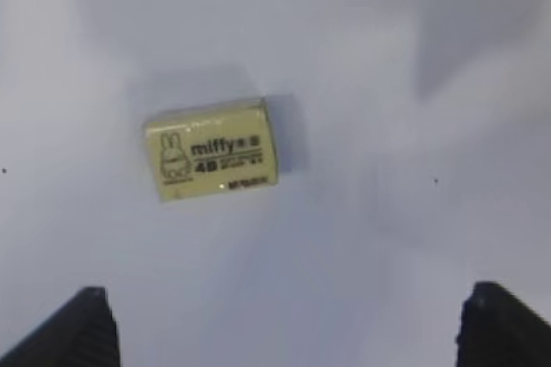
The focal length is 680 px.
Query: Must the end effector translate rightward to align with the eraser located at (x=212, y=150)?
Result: No
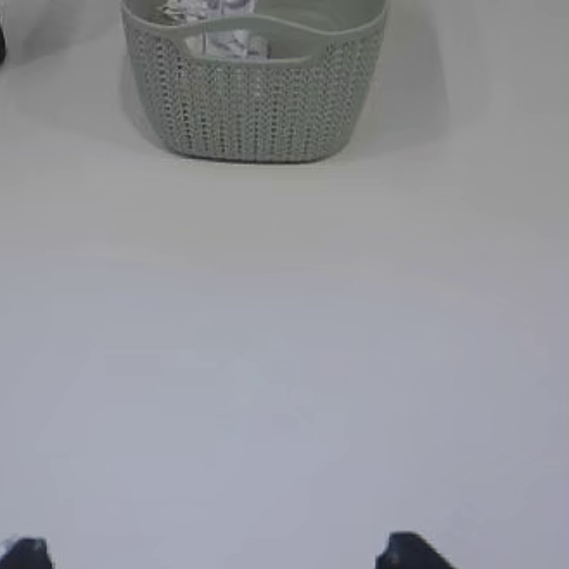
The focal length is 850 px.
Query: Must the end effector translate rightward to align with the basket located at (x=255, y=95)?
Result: Yes
